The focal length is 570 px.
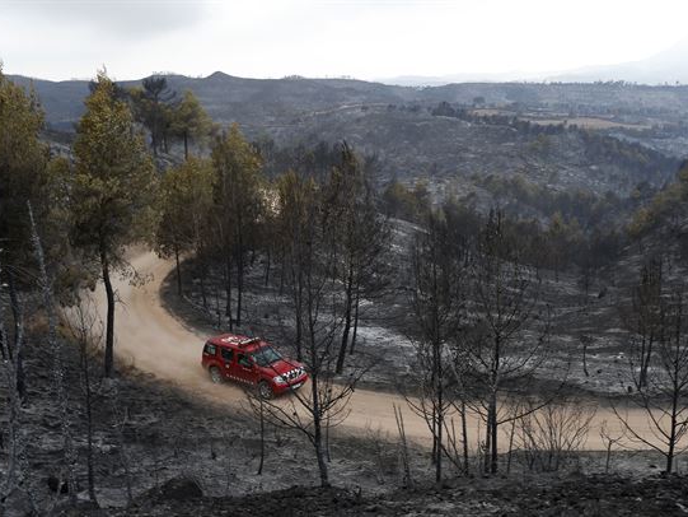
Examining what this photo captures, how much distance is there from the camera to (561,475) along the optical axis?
13837mm

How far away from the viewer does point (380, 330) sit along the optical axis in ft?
117

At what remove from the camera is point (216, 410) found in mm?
22208

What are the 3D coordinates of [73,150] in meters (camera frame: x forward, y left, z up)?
(20.80, 9.82, 3.90)

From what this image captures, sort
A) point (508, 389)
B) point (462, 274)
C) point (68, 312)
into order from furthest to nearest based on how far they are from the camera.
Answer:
point (68, 312)
point (508, 389)
point (462, 274)

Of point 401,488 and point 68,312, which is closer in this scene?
point 401,488

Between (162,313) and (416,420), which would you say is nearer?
(416,420)

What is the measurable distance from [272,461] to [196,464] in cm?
240

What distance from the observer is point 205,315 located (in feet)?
107

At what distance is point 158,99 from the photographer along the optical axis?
225 ft

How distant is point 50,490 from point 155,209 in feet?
39.2

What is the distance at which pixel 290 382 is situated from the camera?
22466 millimetres

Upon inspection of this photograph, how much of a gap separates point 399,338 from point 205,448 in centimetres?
1724

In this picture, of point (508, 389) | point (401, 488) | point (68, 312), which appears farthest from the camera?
point (68, 312)

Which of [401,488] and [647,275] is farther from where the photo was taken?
[647,275]

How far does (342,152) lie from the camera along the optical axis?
25381 mm

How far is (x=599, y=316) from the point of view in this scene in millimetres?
42792

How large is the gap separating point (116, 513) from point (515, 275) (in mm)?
10779

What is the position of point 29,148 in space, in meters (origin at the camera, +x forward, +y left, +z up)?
(17.63, 9.63, 3.37)

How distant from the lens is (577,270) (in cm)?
7727

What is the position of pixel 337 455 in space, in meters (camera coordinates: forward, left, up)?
(19.35, 0.21, -6.69)

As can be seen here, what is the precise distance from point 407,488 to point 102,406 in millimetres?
12886

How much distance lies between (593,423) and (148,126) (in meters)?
60.7
